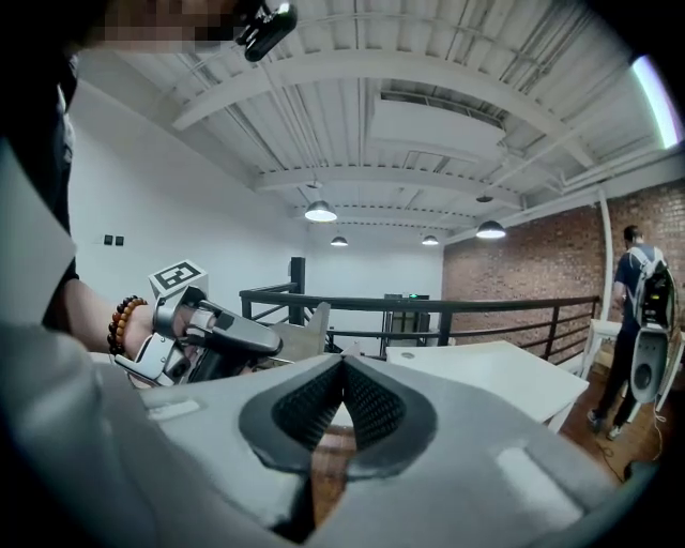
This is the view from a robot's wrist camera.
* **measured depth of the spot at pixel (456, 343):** 465 cm
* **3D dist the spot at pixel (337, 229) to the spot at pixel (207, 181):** 486 cm
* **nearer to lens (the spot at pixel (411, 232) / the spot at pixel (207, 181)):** the spot at pixel (207, 181)
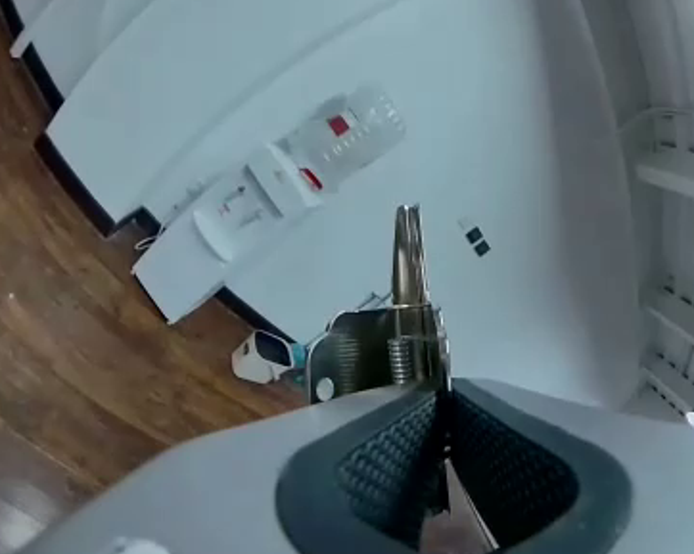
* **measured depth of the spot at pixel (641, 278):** 194 cm
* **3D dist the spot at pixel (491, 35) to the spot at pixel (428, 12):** 35 cm
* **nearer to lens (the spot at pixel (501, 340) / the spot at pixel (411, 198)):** the spot at pixel (411, 198)
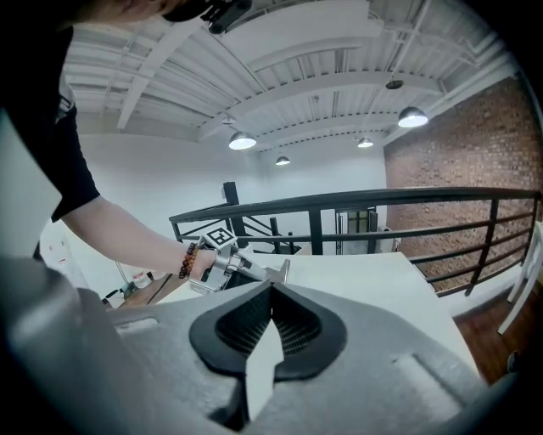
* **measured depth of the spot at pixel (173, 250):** 24 cm
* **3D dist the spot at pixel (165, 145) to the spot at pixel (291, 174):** 491 cm
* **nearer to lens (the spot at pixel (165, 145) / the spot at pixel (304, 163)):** the spot at pixel (165, 145)
